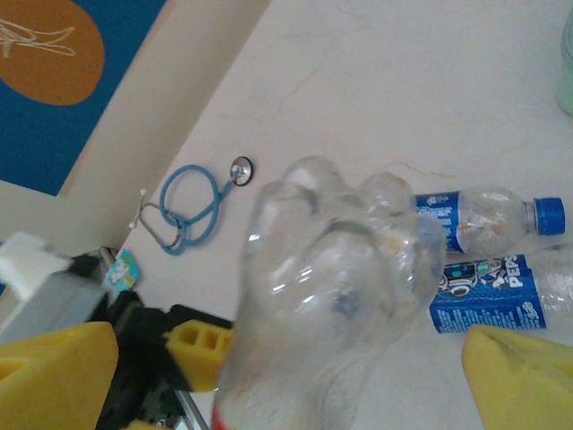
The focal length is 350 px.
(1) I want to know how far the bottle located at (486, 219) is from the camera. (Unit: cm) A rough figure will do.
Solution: 28cm.
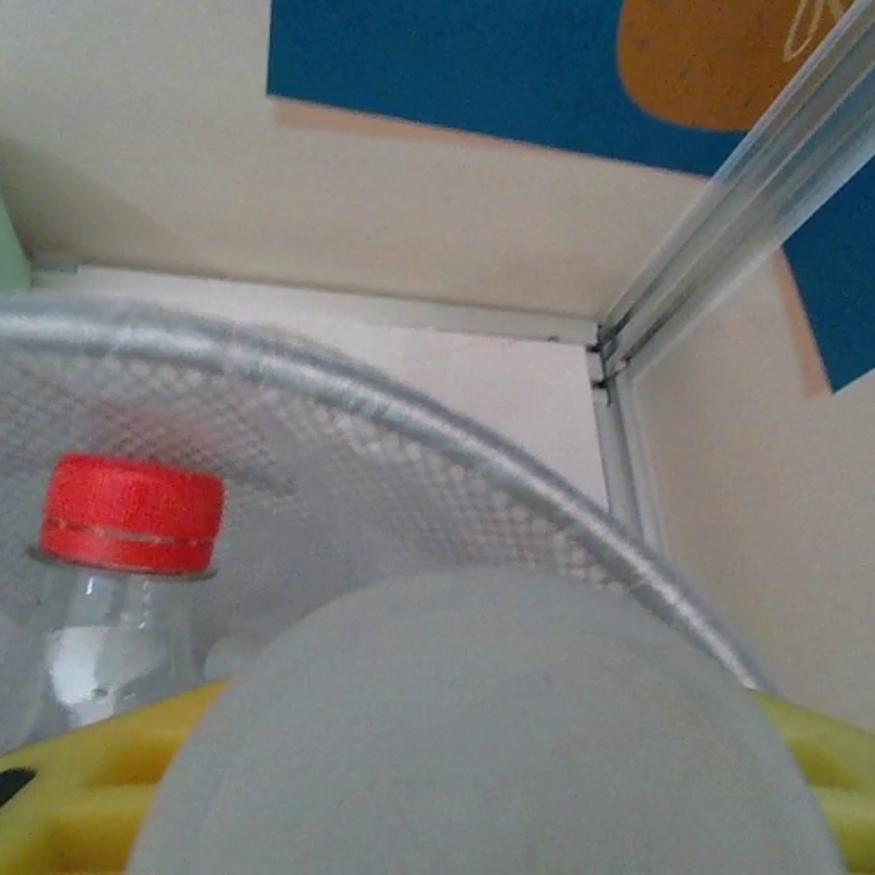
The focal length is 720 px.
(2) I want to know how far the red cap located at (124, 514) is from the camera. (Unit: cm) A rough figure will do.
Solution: 12cm.
